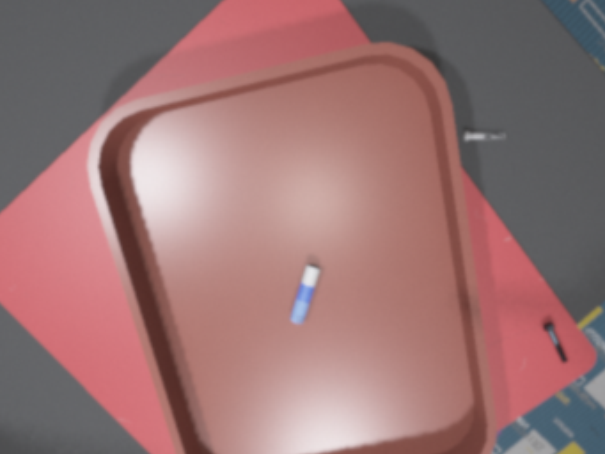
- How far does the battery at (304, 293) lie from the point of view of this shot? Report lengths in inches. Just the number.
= 14.2
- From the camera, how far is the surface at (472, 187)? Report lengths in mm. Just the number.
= 360
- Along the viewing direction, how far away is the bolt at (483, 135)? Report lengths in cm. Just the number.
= 35.4
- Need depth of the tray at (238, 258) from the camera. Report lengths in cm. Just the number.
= 36.9
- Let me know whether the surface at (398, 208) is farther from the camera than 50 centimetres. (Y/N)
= N
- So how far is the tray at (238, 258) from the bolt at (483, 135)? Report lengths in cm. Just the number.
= 19.3
